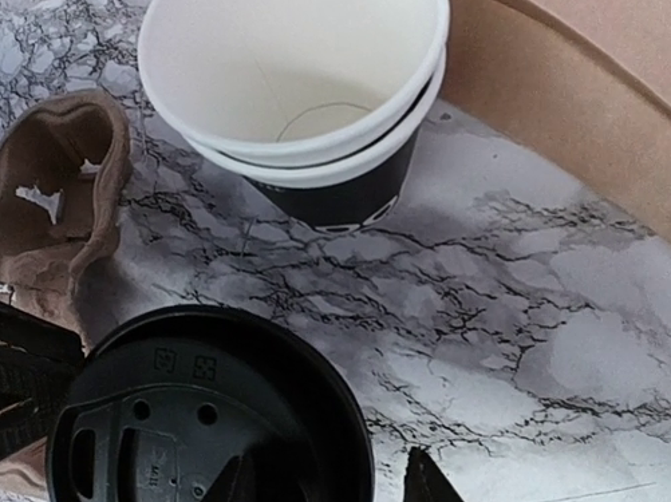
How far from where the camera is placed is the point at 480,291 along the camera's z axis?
0.697 ft

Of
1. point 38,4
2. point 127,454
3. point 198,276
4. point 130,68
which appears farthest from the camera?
point 38,4

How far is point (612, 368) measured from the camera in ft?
0.64

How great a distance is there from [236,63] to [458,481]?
19.8 cm

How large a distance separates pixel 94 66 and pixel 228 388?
285 millimetres

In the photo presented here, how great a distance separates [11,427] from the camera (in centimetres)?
9.6

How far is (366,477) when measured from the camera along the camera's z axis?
0.321 ft

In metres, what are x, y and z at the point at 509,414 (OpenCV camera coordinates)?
(0.081, 0.076, 0.197)

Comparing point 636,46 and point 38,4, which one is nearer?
point 636,46

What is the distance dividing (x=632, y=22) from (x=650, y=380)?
167mm

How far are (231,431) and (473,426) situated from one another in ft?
0.47

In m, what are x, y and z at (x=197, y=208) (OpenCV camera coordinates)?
(-0.074, -0.023, 0.241)

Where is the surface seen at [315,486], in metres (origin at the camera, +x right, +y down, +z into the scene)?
(-0.004, 0.050, 0.090)

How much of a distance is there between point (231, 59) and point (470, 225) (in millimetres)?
138

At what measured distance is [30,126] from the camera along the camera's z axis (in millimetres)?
222

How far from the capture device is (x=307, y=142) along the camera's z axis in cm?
10.1

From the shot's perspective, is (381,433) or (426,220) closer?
(381,433)

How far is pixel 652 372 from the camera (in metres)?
0.19

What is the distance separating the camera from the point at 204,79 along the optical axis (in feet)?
0.41

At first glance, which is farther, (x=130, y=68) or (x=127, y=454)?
(x=130, y=68)

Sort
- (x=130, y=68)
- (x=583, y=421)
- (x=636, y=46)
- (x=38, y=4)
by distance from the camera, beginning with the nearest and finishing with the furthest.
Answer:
(x=636, y=46), (x=583, y=421), (x=130, y=68), (x=38, y=4)

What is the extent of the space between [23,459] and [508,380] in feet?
0.80

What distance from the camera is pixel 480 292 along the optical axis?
8.35 inches
